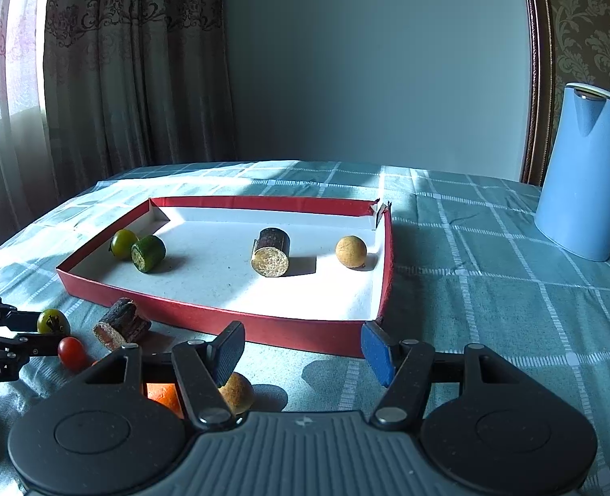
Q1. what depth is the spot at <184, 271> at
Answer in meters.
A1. 0.287 meters.

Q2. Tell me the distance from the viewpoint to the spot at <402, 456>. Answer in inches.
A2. 1.7 inches.

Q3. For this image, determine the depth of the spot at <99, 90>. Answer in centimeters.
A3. 73.8 centimeters.

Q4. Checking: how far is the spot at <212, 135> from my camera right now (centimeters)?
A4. 127.8 centimeters.

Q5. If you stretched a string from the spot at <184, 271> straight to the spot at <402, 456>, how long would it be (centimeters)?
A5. 28.2 centimeters.

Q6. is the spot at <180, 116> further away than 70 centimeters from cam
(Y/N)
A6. Y.

